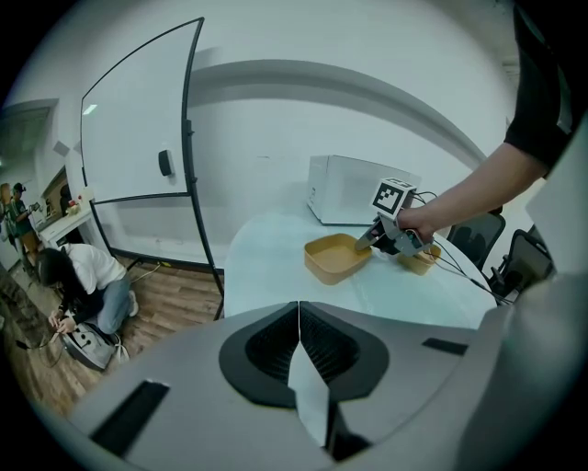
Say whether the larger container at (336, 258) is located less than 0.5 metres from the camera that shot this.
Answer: yes
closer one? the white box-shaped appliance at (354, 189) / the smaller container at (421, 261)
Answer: smaller container
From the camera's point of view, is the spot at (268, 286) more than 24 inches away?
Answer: no
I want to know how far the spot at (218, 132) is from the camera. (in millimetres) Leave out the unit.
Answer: 653
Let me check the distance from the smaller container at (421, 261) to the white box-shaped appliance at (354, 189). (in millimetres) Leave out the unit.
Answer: 314
